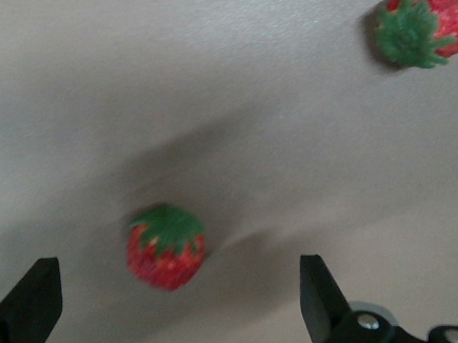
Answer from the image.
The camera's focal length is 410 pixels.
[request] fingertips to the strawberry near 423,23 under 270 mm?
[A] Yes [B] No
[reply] [A]
